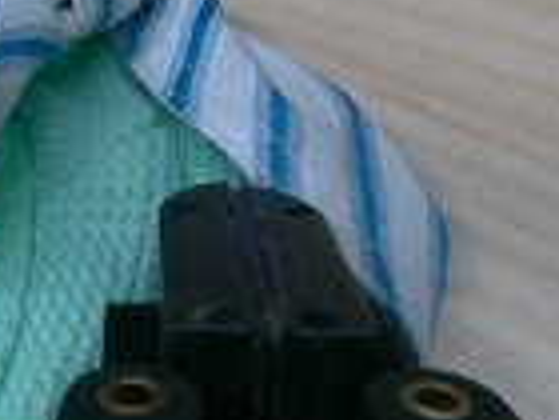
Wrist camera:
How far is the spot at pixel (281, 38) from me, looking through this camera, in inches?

5.9 in.

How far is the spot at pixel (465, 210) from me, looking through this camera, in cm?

13.6 cm.

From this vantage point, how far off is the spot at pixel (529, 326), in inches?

5.0 in.

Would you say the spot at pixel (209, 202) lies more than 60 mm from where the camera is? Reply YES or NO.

YES.

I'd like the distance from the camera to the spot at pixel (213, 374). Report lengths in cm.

7.4 cm.

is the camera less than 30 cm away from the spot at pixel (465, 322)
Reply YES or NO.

YES.

